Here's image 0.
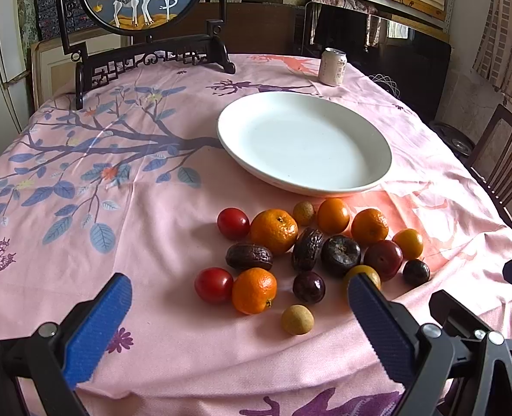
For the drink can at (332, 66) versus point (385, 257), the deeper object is the drink can at (332, 66).
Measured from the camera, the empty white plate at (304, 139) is 0.394m away.
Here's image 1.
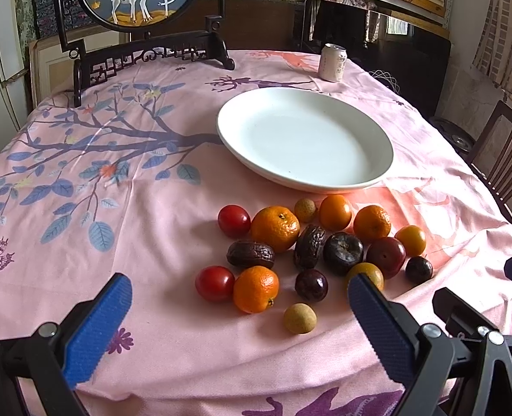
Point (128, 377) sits 0.153m from the camera.
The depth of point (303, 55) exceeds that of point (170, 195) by 0.453m.
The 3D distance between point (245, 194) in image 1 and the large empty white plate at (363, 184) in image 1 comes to 0.135m.
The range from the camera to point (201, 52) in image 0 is 0.600m.
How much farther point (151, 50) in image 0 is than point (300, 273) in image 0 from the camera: 0.299m.
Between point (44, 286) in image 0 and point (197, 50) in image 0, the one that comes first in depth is point (44, 286) in image 0.
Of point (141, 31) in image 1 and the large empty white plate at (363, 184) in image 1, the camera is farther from point (141, 31) in image 1.
